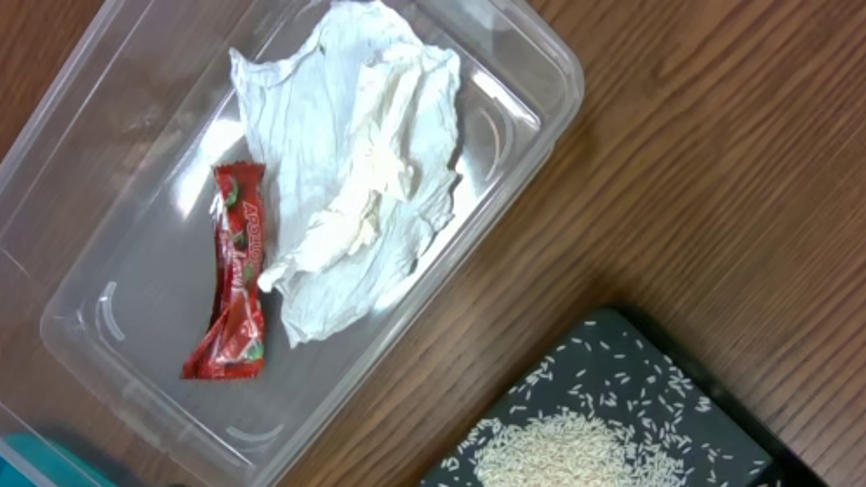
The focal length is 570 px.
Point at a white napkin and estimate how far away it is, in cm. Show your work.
Pixel: (348, 105)
Endpoints: (266, 180), (451, 155)
Apparent span = √((451 - 266)² + (180 - 155)²) = 187 px
True span ≈ 11.1 cm
Depth = focal length × true span / apparent span = 570 × 11.1 / 187 = 33.8 cm
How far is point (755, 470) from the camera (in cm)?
34.7
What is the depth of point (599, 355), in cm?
34.4
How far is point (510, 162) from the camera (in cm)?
33.3
